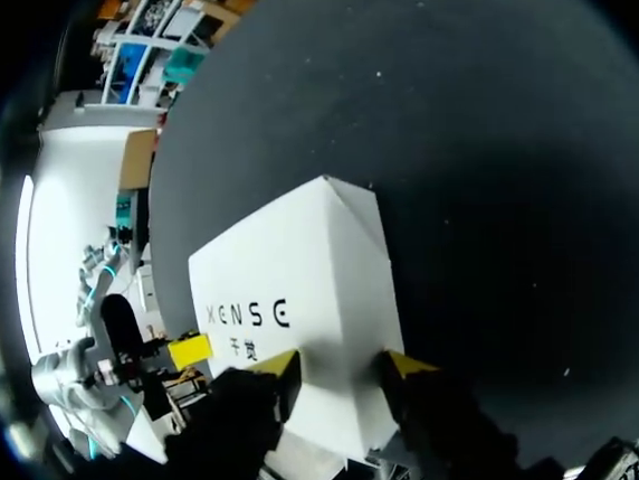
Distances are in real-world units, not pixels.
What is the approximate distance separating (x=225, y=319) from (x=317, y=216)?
0.117 metres

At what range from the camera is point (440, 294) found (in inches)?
4.19

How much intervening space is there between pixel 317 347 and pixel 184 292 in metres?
0.363

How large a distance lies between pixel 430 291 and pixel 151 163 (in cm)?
142.7

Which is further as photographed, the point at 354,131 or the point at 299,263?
the point at 354,131

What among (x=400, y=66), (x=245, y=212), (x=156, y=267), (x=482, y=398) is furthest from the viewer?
(x=156, y=267)

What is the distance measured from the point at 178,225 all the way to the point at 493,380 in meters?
0.473

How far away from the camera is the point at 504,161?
0.083 meters

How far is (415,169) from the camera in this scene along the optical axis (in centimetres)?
11.5

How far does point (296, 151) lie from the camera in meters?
0.172

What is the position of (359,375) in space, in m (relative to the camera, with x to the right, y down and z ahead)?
(0.017, 0.061, 0.093)

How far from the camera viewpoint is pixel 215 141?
274 millimetres

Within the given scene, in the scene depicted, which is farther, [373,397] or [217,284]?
[217,284]

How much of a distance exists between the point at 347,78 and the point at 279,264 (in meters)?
0.138

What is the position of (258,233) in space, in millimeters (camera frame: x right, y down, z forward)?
(-34, -4, 129)

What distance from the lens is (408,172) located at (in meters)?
0.118

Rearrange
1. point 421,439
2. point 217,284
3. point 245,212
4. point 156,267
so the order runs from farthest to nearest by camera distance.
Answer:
point 156,267 > point 245,212 > point 217,284 > point 421,439

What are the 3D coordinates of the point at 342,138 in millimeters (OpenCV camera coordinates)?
(14, -68, 145)

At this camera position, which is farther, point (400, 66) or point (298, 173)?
point (298, 173)

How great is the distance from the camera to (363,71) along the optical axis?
0.132 meters

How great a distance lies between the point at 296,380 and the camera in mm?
94

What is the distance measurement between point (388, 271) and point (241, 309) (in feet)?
0.311

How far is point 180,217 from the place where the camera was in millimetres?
369
